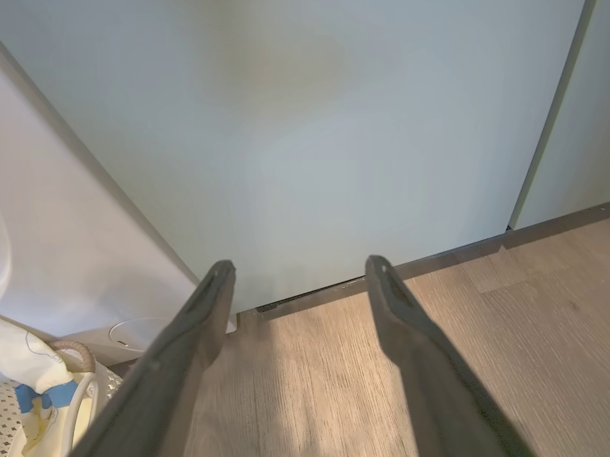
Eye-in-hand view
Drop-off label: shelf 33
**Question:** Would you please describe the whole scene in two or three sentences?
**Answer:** Two dark gripper fingers reach in from the bottom of the view, over a wood-look floor. Behind them is a pale, bluish-green panel wall, with a large white appliance standing on the left. In the lower left corner, a light-coloured basket holds some white, yellow and blue fabric.

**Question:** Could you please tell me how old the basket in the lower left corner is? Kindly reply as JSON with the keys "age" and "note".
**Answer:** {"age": null, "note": "The age of the basket can't be told from the photo."}

**Question:** Please estimate how far point (415, 52) lies from the white washing machine at (15, 188). Report lengths in centimeters.
**Answer:** 34.0

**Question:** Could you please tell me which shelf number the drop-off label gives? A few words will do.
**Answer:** Shelf 33

**Question:** What distance separates the white washing machine at (15, 188) from the camera (centimeters)?
**Answer:** 25.1

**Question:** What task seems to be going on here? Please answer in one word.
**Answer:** Laundry

**Question:** If I'm looking through this camera, how far away is point (403, 433) (centimeters)?
**Answer:** 40.1

**Question:** Depth-wise, which is further back, point (274, 337) or point (415, 52)?
**Answer:** point (274, 337)

